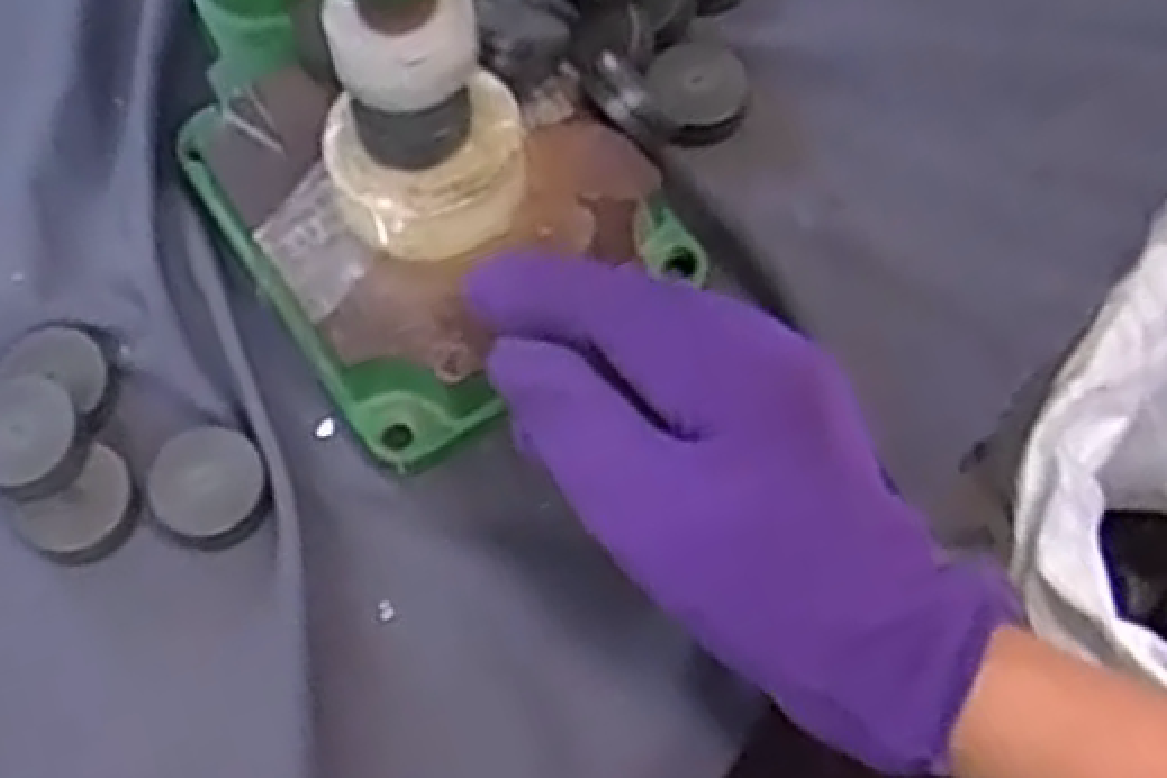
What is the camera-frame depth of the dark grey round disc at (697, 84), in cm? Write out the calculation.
Edges: (696, 38), (696, 145)
Real size parallel to the image plane ≈ 3.4 cm
Size in pixels = 145 - 38 = 107 px
Focal length ≈ 1490 px
Distance from the camera = focal length × real size / size in pixels = 1490 × 3.4 / 107 = 47.3 cm
